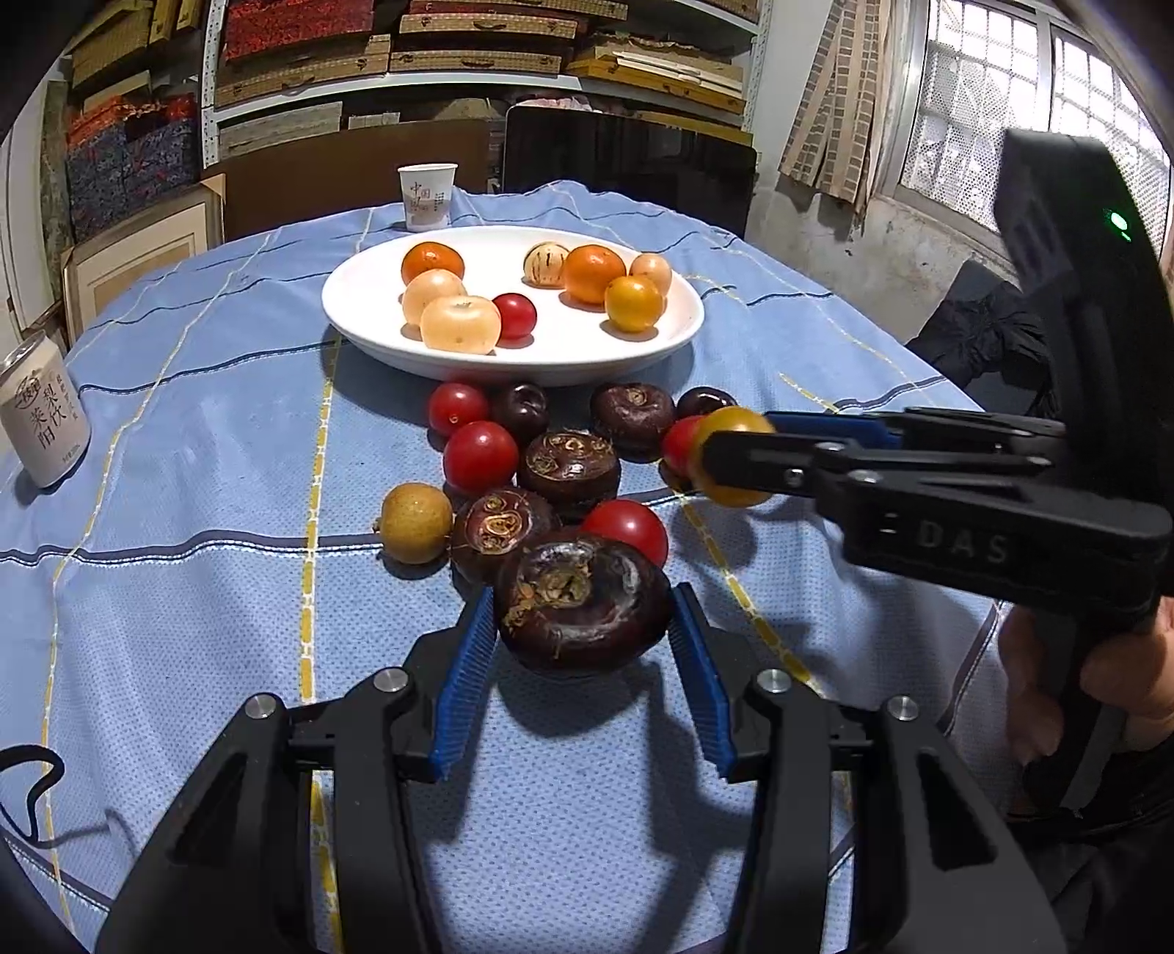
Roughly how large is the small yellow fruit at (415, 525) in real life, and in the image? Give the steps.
Physical span ≈ 2.9 cm
Edges: (415, 482), (415, 566)
Span in the image = 566 - 482 = 84 px
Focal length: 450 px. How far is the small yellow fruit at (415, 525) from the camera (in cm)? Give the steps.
Distance = focal length · physical span / span in the image = 450 · 2.9 / 84 = 15.5 cm
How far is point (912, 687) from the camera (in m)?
0.127
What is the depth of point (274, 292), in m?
0.315
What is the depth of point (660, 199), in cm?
133.4
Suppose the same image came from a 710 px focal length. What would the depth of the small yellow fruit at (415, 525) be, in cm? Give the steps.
Distance = focal length · physical span / span in the image = 710 · 2.9 / 84 = 24.5 cm
